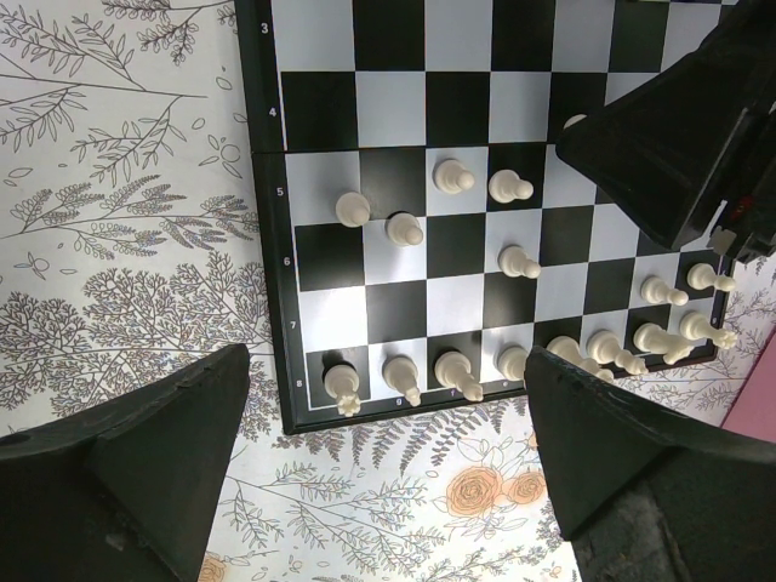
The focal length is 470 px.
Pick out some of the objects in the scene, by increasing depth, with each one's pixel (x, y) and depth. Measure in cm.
- white chess piece: [353, 210]; 21.3 cm
- floral tablecloth: [130, 250]; 21.6 cm
- white chess piece: [450, 176]; 21.8 cm
- white chess piece: [404, 229]; 21.9 cm
- black and white chessboard: [417, 203]; 22.6 cm
- white chess piece: [506, 187]; 22.7 cm
- white chess piece: [341, 382]; 23.4 cm
- white chess piece: [513, 261]; 24.1 cm
- white chess piece: [400, 374]; 24.1 cm
- white chess piece: [452, 370]; 24.7 cm
- white chess piece: [604, 347]; 27.1 cm
- white chess piece: [702, 275]; 27.8 cm
- white chess piece: [654, 290]; 27.8 cm
- white chess piece: [651, 338]; 27.8 cm
- white chess piece: [695, 326]; 28.8 cm

